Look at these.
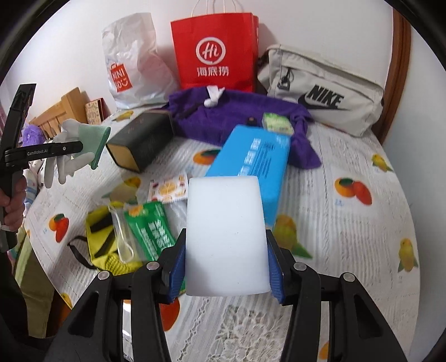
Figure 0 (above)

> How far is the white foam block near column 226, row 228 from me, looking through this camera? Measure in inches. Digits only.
4.1
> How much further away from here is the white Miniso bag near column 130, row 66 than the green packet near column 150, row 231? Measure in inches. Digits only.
5.8
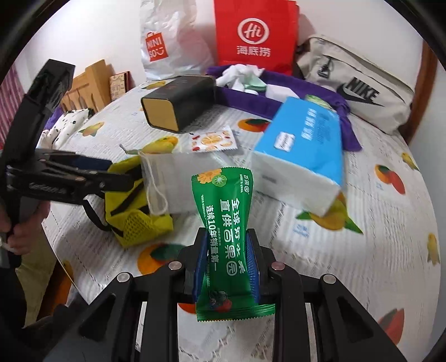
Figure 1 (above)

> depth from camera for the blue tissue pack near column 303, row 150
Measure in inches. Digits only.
5.6
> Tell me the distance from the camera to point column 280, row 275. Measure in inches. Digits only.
2.8
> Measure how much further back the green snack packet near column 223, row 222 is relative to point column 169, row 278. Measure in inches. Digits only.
2.2
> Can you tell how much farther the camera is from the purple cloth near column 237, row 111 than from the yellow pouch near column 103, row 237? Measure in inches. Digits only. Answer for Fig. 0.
8.6
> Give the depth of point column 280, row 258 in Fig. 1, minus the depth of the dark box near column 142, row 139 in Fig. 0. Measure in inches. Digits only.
-4.5
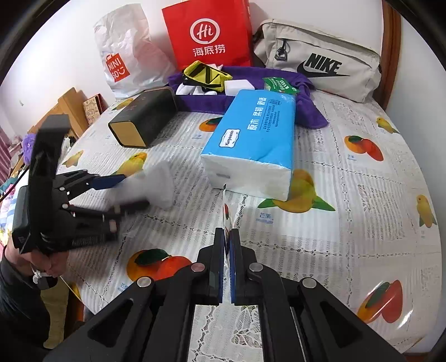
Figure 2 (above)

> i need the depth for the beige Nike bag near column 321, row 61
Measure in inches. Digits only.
11.1
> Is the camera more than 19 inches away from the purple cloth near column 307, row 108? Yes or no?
no
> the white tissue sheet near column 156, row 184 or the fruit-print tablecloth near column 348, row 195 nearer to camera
fruit-print tablecloth
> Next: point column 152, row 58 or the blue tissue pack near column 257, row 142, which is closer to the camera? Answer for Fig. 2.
blue tissue pack near column 257, row 142
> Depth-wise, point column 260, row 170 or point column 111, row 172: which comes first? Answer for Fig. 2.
point column 260, row 170
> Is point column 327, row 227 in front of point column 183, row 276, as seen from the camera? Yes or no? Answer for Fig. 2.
no
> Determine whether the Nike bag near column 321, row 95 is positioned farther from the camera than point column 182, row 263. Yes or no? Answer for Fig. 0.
yes
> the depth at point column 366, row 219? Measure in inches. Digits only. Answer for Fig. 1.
6.2
